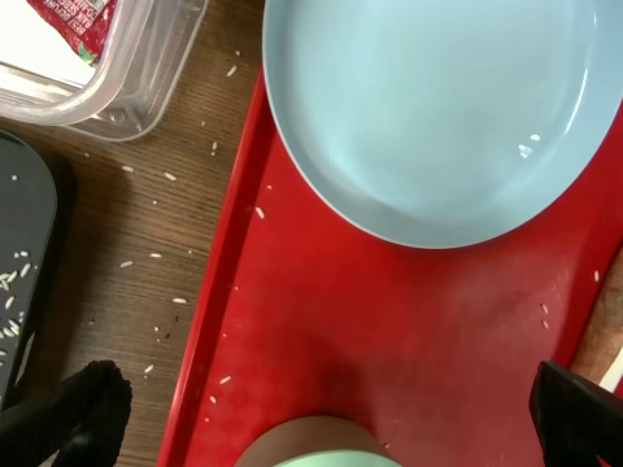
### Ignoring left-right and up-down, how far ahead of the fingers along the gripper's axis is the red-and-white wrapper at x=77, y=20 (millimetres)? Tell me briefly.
About 125 millimeters.

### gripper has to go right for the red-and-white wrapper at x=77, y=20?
no

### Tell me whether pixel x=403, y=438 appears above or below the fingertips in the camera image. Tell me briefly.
Pixel x=403, y=438 appears below the fingertips in the camera image.

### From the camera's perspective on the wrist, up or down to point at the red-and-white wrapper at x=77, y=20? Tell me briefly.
Move the hand up.

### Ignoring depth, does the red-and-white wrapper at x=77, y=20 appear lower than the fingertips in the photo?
No.

